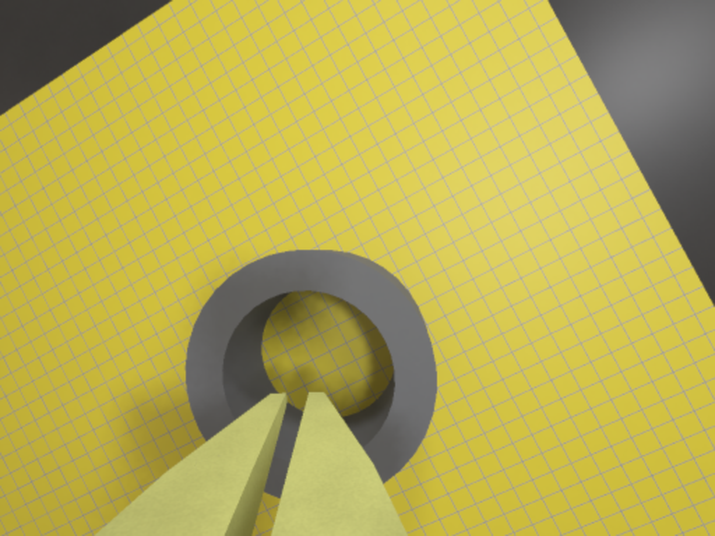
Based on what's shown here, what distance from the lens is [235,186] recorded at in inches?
8.51

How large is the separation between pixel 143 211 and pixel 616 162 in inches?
10.07

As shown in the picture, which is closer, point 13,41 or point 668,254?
point 668,254

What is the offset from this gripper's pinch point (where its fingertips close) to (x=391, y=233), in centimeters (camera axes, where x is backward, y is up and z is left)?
(-6.0, 6.8, -4.1)

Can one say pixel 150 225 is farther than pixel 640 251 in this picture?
Yes

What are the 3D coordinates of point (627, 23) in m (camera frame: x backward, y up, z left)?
(-0.191, 0.121, -0.133)

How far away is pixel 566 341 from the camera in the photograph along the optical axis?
19.9cm

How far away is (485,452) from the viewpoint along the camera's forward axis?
8.12 inches

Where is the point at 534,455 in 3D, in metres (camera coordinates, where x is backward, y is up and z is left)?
(-0.203, -0.099, -0.093)

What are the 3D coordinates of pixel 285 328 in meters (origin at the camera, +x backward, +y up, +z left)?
(-0.216, -0.034, 0.040)

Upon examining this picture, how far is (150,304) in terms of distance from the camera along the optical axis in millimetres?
225

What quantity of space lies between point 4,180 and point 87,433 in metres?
0.160

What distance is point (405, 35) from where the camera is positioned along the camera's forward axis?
202mm

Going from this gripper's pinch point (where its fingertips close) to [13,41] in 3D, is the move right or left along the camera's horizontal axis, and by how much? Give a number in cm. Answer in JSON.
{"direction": "left", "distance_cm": 18.2}

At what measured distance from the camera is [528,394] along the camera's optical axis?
0.664ft

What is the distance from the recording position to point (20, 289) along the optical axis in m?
0.235

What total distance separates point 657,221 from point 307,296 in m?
0.182

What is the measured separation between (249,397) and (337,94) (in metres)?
0.164

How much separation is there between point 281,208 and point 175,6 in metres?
0.128

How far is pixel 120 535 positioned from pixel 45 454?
23.1cm

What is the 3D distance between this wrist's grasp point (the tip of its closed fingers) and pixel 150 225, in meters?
0.144

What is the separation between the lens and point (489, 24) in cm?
19.7

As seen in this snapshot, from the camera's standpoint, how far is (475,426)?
0.677ft
